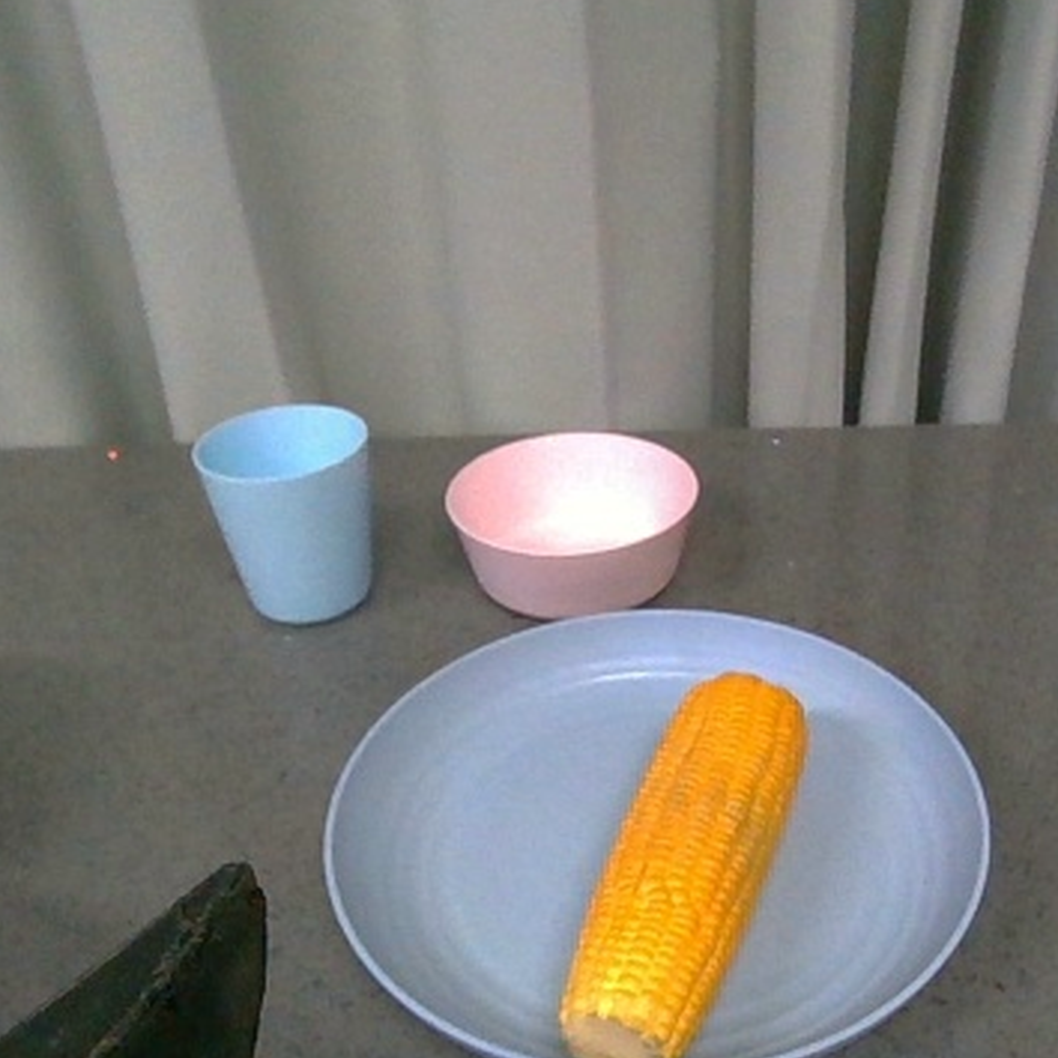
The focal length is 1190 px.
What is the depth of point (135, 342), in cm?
70.2
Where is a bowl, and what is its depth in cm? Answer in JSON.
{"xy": [572, 521], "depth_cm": 60.0}
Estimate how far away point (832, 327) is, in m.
0.678
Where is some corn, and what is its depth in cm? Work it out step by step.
Position in the image: (703, 826)
Edge pixels: (612, 847), (754, 904)
Size in pixels = √((754 − 612)² + (904 − 847)²) = 153 px
True size ≈ 4.6 cm
Depth = focal length × true size / size in pixels = 1190 × 4.6 / 153 = 35.8 cm
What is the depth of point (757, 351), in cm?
69.2
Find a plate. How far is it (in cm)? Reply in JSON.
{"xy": [479, 805], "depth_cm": 43.5}
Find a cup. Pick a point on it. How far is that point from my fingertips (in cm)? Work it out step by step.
Where the fingertips would meet: pixel (748, 891), depth ≈ 10.0 cm
Cup: pixel (306, 548), depth ≈ 52.1 cm
Forward = object depth − fingertip depth = 52.1 − 10.0 = 42.1 cm
Right of the fingertips ≈ -16.1 cm
Down from the fingertips ≈ -5.6 cm
Distance = √(forward² + right² + down²) = √(42.1² + (-16.1)² + (-5.6)²) = 45.4 cm
